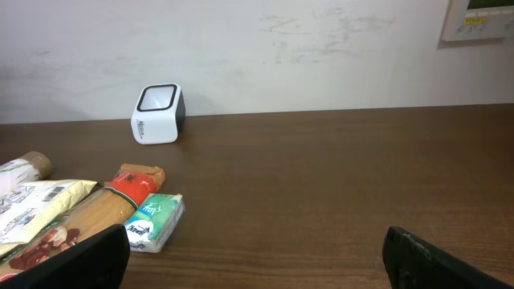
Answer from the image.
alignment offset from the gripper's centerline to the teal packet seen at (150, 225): Left 12.1 centimetres, then down 13.9 centimetres.
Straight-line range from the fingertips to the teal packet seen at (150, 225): 24.5 centimetres.
